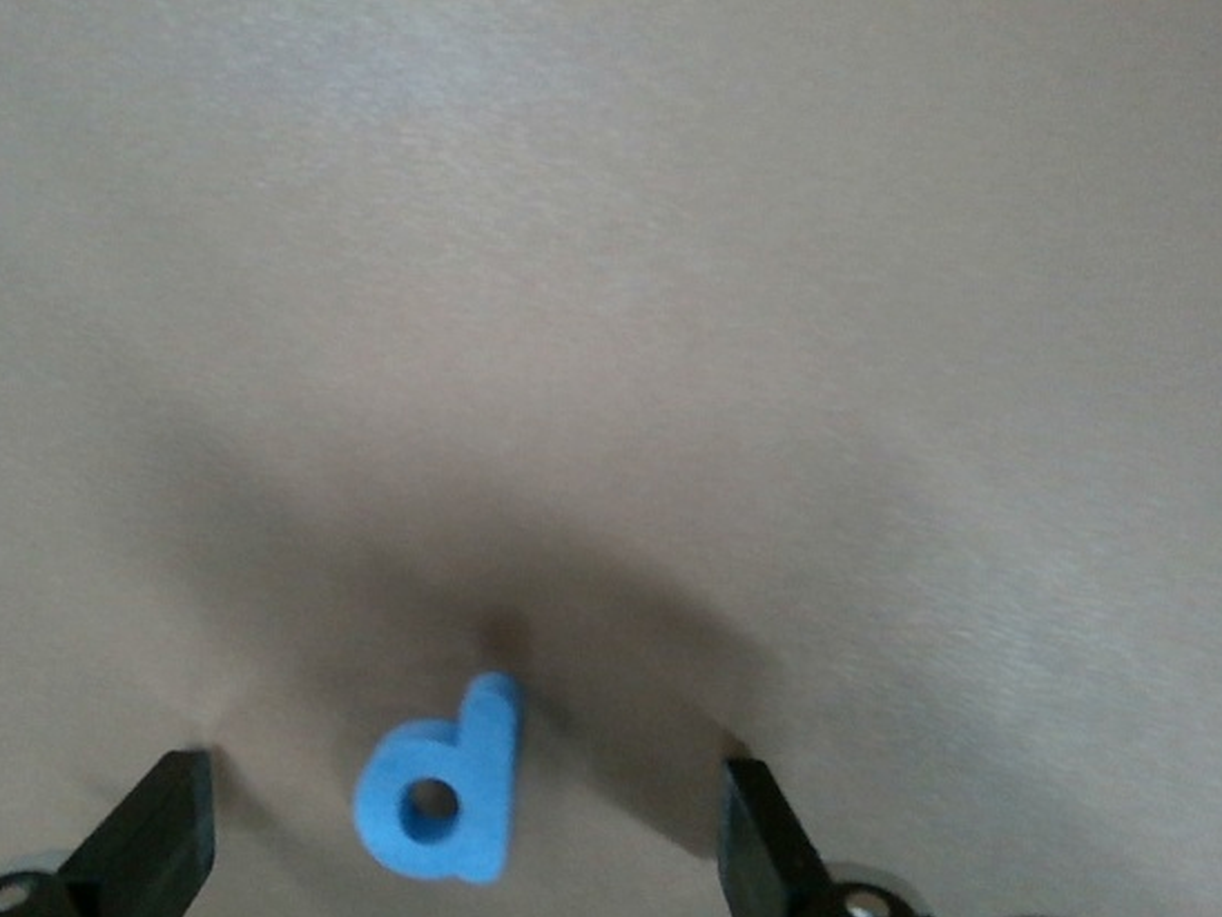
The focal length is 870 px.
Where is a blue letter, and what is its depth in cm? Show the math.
Pixel: (467, 753)
Opposite edges: (366, 768), (513, 781)
Size in the image = sqrt((513 - 366)^2 + (781 - 768)^2) = 148 px
Actual size: about 2.3 cm
Distance = focal length * actual size / size in the image = 870 * 2.3 / 148 = 13.5 cm
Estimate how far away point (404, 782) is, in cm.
13.6
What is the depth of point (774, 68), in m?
0.128
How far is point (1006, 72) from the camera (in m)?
0.127
